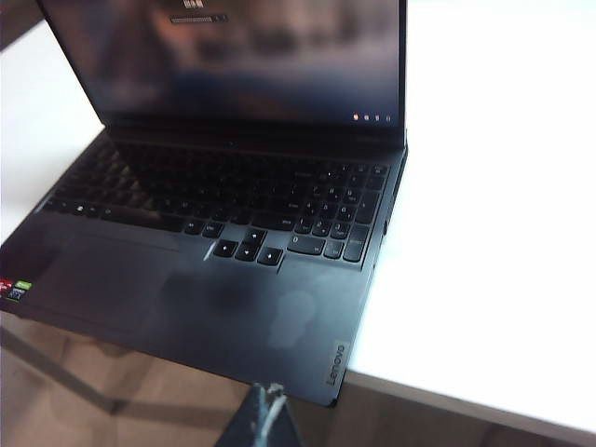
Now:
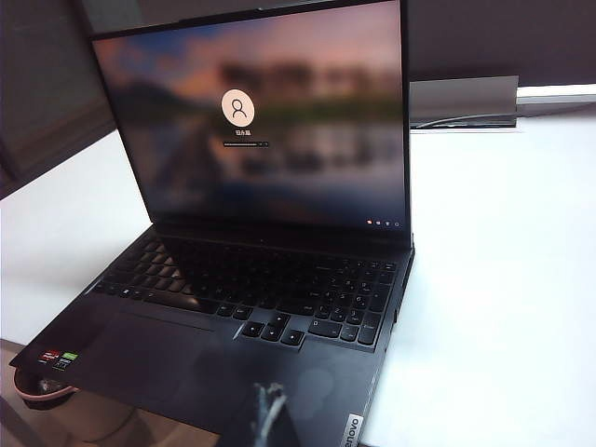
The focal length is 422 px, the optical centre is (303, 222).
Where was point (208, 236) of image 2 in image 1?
[169, 139]
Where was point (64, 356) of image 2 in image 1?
[17, 285]
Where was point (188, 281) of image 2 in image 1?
[149, 195]
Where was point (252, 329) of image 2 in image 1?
[225, 248]
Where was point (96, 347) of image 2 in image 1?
[51, 274]
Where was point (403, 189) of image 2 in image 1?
[397, 74]
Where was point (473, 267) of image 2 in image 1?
[474, 167]
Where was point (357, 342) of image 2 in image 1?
[342, 259]
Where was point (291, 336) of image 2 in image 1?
[269, 255]
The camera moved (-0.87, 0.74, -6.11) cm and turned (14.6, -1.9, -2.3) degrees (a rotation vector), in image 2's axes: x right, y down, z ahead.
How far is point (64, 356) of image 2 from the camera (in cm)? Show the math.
Same point in image 1: (17, 285)
Lens distortion: small
Without the rotation = (17, 285) rotated by (-14.6, 1.9, 2.3) degrees = (13, 387)
Parallax in x = 13 − 64 = -51 px
Pixels from centre = 13 − 303 = -290 px
Depth = (focal length × move right − pixels from centre × move ahead) ÷ parallax = (422 × (-0.87) − (-290) × (-6.11)) ÷ (-51) = (-367.14 − 1771.9) ÷ (-51) = -2139.04 ÷ (-51) = 41.9 cm
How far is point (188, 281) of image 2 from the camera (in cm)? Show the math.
Same point in image 1: (149, 195)
Lens distortion: small
Without the rotation = (149, 195) rotated by (-14.6, 1.9, 2.3) degrees = (162, 297)
Parallax in x = 162 − 188 = -26 px
Pixels from centre = 162 − 303 = -141 px
Depth = (focal length × move right − pixels from centre × move ahead) ÷ parallax = (422 × (-0.87) − (-141) × (-6.11)) ÷ (-26) = (-367.14 − 861.51) ÷ (-26) = -1228.65 ÷ (-26) = 47.3 cm
